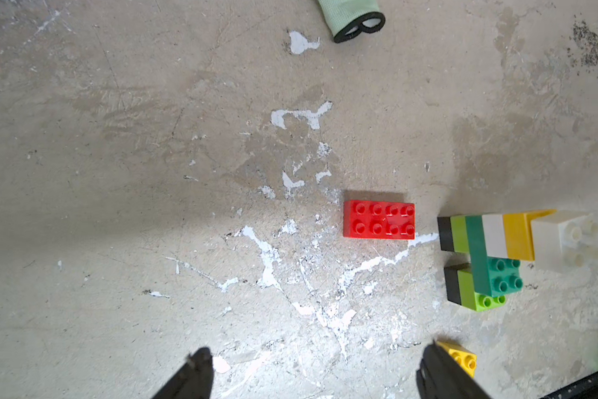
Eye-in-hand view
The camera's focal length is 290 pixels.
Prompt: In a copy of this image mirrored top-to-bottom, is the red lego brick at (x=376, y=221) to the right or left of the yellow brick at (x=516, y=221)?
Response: Left.

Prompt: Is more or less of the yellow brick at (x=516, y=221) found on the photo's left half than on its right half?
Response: Less.

